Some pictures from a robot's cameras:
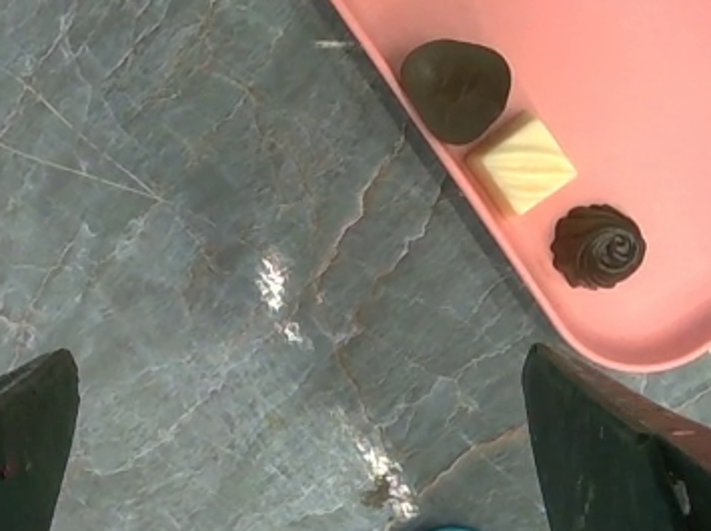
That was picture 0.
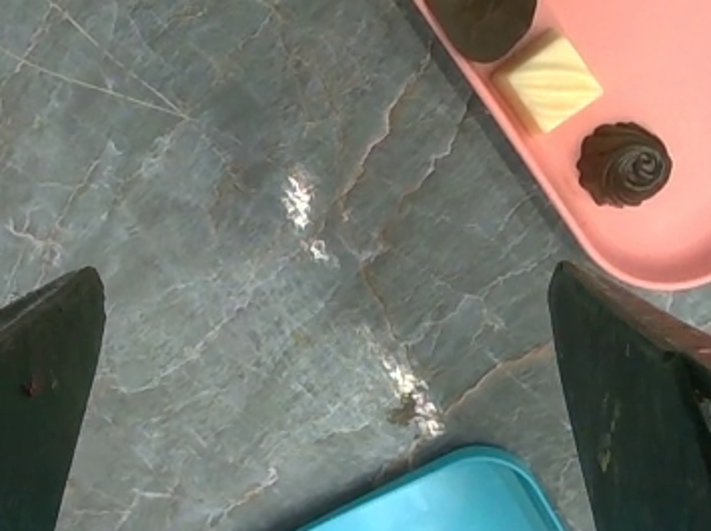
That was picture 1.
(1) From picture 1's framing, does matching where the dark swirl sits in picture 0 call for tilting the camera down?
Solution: No
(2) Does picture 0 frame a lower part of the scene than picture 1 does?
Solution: No
